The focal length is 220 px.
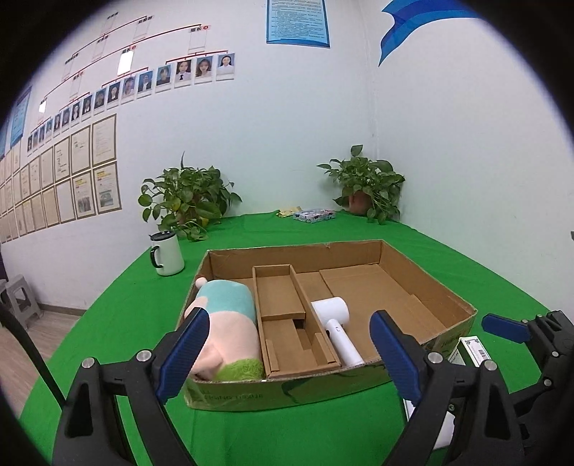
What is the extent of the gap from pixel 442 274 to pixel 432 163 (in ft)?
1.663

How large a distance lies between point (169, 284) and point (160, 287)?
0.027m

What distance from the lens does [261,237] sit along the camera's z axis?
80.3 centimetres

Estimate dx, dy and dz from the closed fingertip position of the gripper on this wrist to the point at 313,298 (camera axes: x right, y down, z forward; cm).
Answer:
(4.6, 6.2, 29.6)

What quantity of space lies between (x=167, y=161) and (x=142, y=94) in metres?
0.511

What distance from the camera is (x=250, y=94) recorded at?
97.3 centimetres

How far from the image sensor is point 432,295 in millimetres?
344

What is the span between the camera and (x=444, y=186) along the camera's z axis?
68.6 cm

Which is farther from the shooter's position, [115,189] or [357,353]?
[115,189]

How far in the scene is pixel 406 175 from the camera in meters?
0.919

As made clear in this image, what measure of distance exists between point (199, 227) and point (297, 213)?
454 millimetres

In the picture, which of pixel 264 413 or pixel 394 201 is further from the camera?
pixel 394 201

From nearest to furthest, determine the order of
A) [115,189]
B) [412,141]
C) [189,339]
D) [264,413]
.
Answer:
[189,339], [264,413], [412,141], [115,189]

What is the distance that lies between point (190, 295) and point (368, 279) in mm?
372

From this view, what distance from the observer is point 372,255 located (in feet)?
1.758

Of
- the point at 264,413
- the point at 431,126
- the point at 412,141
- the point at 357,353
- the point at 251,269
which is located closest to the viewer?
the point at 264,413

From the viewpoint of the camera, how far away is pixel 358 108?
41.94 inches

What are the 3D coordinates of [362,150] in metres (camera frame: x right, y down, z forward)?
(0.426, -0.578, 1.158)

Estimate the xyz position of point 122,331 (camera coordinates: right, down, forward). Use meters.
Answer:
(-0.324, 0.160, 0.313)

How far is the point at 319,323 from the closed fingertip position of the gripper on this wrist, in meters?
0.154

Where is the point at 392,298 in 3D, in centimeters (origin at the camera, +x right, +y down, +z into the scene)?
(20.7, 10.1, 40.4)

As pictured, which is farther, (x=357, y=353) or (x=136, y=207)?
(x=136, y=207)

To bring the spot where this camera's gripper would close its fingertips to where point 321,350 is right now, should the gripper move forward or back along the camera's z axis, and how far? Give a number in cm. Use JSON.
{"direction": "forward", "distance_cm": 9.4}

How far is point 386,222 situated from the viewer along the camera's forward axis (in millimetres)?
990

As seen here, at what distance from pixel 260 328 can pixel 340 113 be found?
1236 mm

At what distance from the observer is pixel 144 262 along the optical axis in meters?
0.621

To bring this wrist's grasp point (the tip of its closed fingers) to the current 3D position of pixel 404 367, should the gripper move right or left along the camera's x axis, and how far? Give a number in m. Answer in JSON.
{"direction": "right", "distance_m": 0.046}
